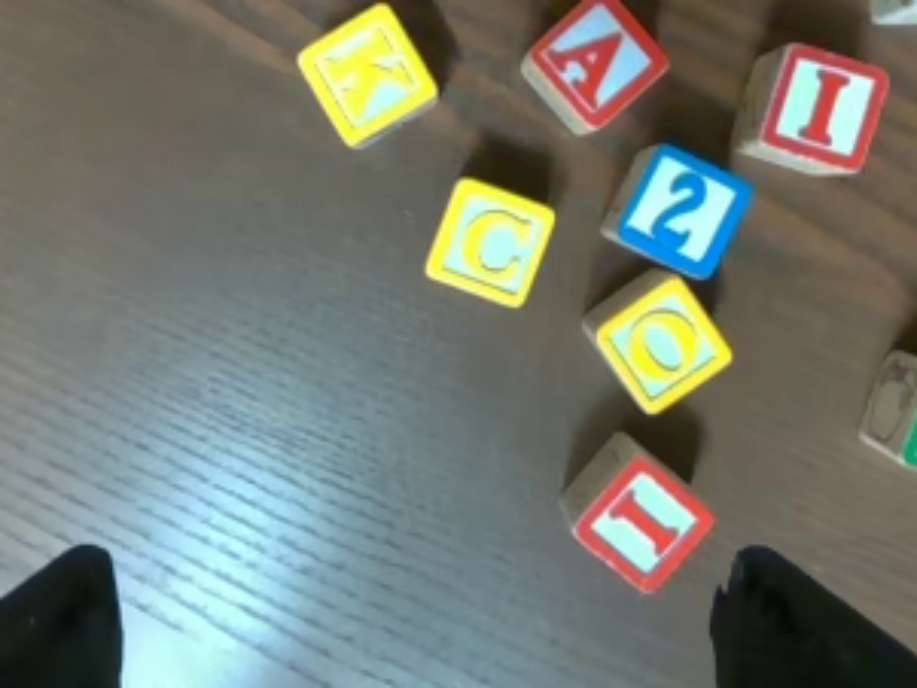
Question: Quick one: is the blue-lettered cube @ (x=683, y=199) under 7 cm wide? Write 1 for yes and 0 for no.
Answer: 1

Question: What width must the gripper clear to close on the yellow block @ (x=364, y=71) in cm?
Answer: 3.0 cm

